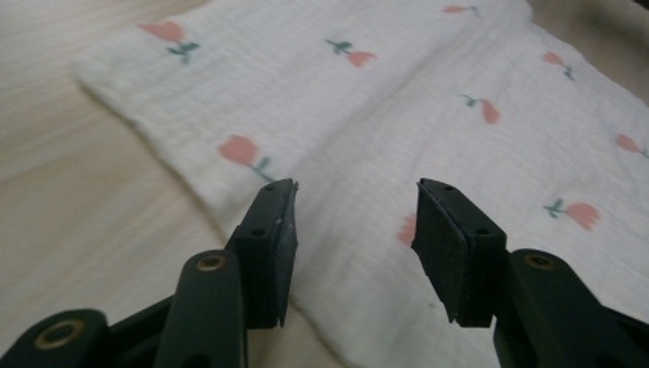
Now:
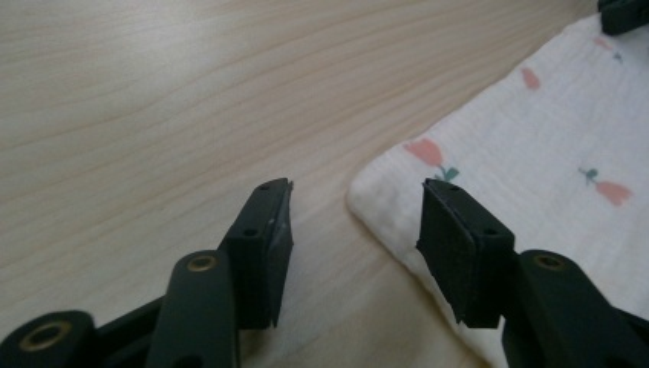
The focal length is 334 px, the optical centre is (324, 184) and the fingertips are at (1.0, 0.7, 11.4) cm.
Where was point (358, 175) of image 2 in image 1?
[81, 49]
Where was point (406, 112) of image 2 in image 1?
out of view
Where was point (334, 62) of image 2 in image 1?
out of view
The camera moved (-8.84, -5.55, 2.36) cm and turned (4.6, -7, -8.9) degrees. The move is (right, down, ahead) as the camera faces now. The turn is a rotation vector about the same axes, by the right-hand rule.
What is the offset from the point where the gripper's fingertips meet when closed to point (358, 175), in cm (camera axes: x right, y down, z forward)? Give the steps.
Match in image 1: (81, 49)
Lens distortion: small
Corrected for the turn = (81, 49) rotated by (-4.6, 7, 8.9) degrees = (163, 58)
Disparity in x = 163 − 358 = -195 px
Pixels from centre = 163 − 324 = -161 px
Depth = (focal length × move right − pixels from centre × move ahead) ÷ disparity = (334 × (-8.84) − (-161) × 2.36) ÷ (-195) = (-2952.56 − (-379.96)) ÷ (-195) = -2572.6 ÷ (-195) = 13.2 cm
Right of the camera = (x − centre x) × depth ÷ focal length = (358 − 324) × 13.2 ÷ 334 = 1.3 cm
Down from the camera = (y − centre y) × depth ÷ focal length = (175 − 184) × 13.2 ÷ 334 = -0.4 cm
Offset = (right, down, depth) − fingertips = (1.3, -0.4, 13.2) − (1.0, 0.7, 11.4) = (0.3, -1.1, 1.8) cm
If I closed now, would that point be between the fingertips? no
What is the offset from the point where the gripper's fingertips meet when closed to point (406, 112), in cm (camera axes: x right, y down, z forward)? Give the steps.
Match in image 1: out of view, so can't triangulate
Depth ≈ 15.5 cm
Right of the camera = (x − centre x) × depth ÷ focal length = (406 − 324) × 15.5 ÷ 334 = 3.8 cm
Down from the camera = (y − centre y) × depth ÷ focal length = (112 − 184) × 15.5 ÷ 334 = -3.3 cm
Offset = (right, down, depth) − fingertips = (3.8, -3.3, 15.5) − (1.0, 0.7, 11.4) = (2.8, -4.0, 4.1) cm
If I closed now, would that point be between the fingertips? no
